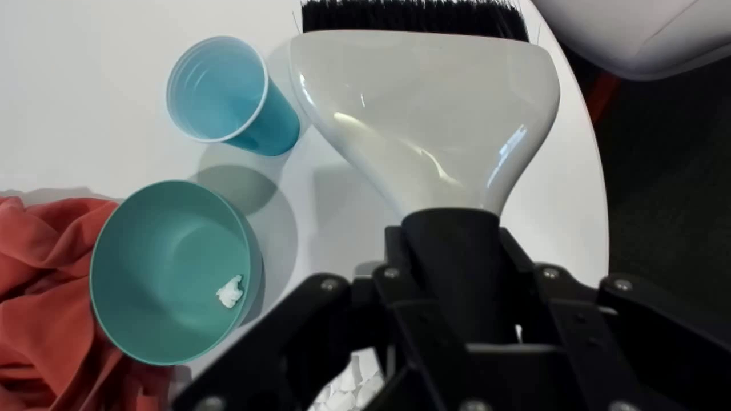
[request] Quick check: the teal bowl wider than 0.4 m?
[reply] No
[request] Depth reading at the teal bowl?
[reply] 0.459 m
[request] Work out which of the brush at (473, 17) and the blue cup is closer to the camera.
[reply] The brush
